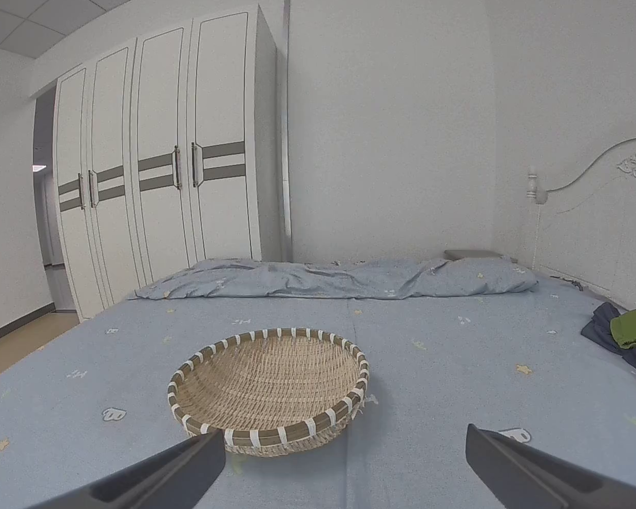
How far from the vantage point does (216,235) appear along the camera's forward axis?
4.791ft

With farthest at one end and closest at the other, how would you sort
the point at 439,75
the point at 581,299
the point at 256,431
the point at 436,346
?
the point at 439,75 > the point at 581,299 > the point at 436,346 > the point at 256,431

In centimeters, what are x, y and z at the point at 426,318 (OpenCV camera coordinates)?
(29.2, 16.6, 66.4)

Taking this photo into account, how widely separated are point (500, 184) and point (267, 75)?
174.1cm

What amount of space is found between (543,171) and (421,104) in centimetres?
97.3

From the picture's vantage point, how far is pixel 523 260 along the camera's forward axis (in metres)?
1.313

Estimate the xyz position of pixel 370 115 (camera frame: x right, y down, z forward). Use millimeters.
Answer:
(350, -991, 1786)

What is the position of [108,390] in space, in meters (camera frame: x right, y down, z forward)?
(-0.413, 0.238, 0.395)

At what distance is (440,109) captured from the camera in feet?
5.672

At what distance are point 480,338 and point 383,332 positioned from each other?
23.6cm

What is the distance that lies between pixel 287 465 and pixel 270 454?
0.053m

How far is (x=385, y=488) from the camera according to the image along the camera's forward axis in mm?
210

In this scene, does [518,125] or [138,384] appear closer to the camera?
[138,384]

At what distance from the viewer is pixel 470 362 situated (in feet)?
1.427

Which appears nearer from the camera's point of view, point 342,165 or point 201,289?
point 201,289

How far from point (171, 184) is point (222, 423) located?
1.456 m

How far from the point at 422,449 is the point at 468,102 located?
7.285 feet

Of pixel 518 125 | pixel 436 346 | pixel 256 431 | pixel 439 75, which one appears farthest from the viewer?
pixel 439 75

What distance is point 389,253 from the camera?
6.256 feet

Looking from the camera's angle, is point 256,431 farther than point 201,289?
No

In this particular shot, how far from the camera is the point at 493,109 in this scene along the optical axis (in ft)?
5.487

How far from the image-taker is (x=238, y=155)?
1.380 metres

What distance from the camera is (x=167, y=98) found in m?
1.349
